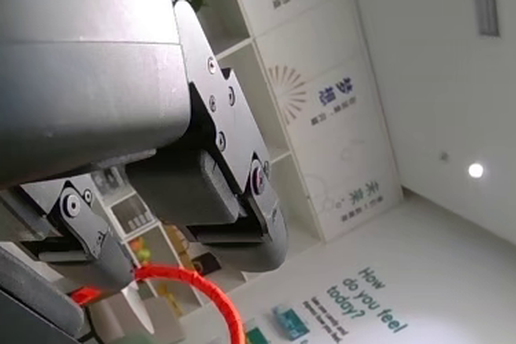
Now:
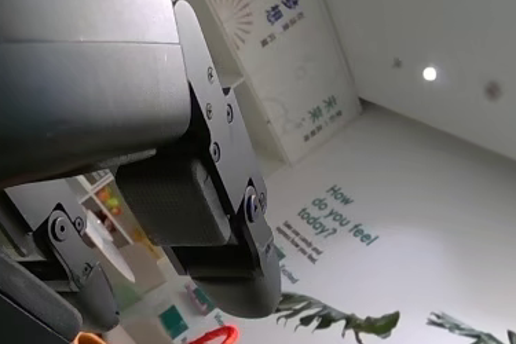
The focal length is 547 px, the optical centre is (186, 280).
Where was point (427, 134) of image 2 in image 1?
[467, 229]
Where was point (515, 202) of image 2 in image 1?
out of view
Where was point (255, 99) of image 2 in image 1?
[297, 174]
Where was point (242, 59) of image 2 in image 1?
[291, 134]
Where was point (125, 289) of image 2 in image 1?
[144, 341]
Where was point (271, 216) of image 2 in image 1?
[299, 289]
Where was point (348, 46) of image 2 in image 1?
[396, 135]
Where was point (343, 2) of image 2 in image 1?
[396, 92]
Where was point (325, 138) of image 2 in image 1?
[363, 220]
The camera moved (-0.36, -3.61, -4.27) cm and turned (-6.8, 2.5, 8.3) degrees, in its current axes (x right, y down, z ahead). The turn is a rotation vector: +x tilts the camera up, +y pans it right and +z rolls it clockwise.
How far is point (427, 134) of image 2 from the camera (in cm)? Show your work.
In image 1: (467, 229)
Lens distortion: small
Without the rotation = (467, 229) rotated by (6.8, -2.5, -8.3) degrees = (429, 126)
Disparity in y = 126 - 134 = -8 px, too small to triangulate
Depth ≈ 365.3 cm
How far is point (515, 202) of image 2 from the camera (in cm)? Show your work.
In image 1: out of view, so can't triangulate
Depth ≈ 298.9 cm
